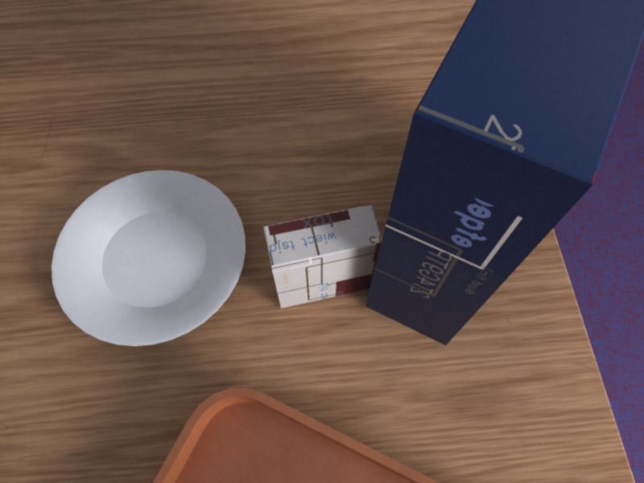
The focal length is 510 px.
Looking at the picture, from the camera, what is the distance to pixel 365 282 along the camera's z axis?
36.7 cm

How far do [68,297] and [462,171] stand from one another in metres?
0.297

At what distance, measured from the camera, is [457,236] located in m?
0.232

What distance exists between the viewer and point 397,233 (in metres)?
0.258

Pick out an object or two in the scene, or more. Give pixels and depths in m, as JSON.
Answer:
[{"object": "box", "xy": [500, 151], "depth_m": 0.174}]

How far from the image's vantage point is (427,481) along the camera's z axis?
299mm

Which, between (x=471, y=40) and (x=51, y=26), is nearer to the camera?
(x=471, y=40)

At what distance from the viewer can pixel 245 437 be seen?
1.099 feet

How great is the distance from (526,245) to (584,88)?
0.211 feet

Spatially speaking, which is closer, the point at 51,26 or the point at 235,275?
the point at 235,275

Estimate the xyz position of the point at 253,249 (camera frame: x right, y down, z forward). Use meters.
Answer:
(-0.053, 0.006, 0.396)

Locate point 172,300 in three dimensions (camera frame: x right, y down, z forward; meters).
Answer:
(-0.109, 0.043, 0.374)

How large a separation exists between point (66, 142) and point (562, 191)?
1.330 ft

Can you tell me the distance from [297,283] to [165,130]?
202 mm

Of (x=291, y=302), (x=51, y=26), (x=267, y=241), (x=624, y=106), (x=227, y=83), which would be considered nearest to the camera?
(x=267, y=241)

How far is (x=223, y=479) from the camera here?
0.324 meters

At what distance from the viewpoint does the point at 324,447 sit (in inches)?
13.08

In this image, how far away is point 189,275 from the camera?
0.382 meters
